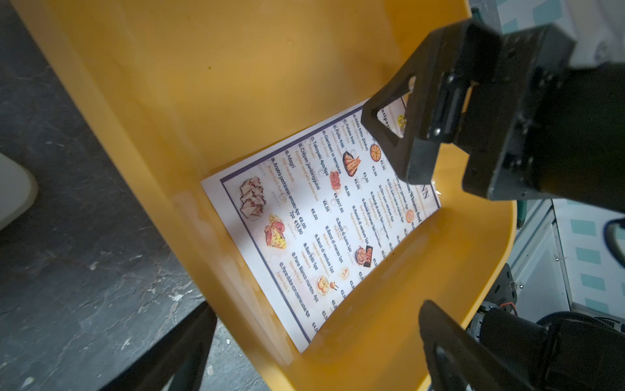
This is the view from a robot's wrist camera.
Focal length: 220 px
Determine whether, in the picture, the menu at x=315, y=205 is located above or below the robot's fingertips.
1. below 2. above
2

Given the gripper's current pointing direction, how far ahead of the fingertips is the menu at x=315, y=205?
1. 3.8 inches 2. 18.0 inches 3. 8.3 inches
1

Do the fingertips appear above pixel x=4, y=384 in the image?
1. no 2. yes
2

